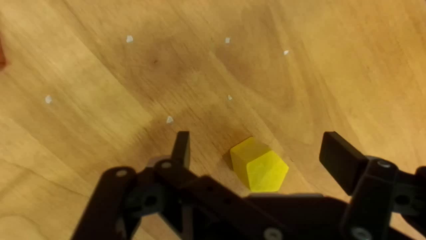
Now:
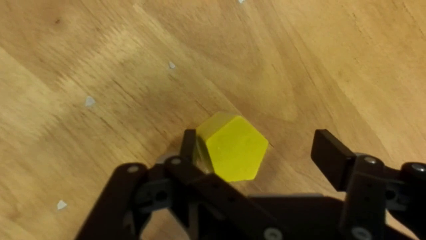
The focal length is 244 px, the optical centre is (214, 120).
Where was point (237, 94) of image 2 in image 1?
[272, 122]
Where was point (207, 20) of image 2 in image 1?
[259, 65]
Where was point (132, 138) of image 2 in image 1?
[195, 148]
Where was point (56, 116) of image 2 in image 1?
[145, 129]
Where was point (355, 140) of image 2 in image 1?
hidden
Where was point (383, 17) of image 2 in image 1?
[390, 70]
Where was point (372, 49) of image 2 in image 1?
[377, 94]
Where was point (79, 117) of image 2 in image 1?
[161, 130]
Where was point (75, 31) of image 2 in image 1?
[166, 69]
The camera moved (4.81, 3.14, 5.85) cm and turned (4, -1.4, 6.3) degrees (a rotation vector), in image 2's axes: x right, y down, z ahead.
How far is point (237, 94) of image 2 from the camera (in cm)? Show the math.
Same point in image 1: (272, 122)
Lens distortion: small
Without the rotation = (272, 122) rotated by (-4, 1.4, -6.3) degrees = (279, 132)
Disparity in x = 279 - 237 = 42 px
Pixels from centre = 279 - 214 = 65 px
Depth = (focal length × move right - pixels from centre × move ahead) / disparity = (244 × 4.81 - 65 × 5.85) / 42 = (1173.64 - 380.25) / 42 = 793.39 / 42 = 18.9 cm
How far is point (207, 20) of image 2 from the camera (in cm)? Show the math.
Same point in image 1: (259, 65)
Lens distortion: small
Without the rotation = (259, 65) rotated by (-4, 1.4, -6.3) degrees = (259, 78)
Disparity in y = 78 - 20 = 58 px
Pixels from centre = 78 - 120 = -42 px
Depth = (focal length × move down - pixels from centre × move ahead) / disparity = (244 × 3.14 - (-42) × 5.85) / 58 = (766.16 - (-245.7)) / 58 = 1011.86 / 58 = 17.4 cm
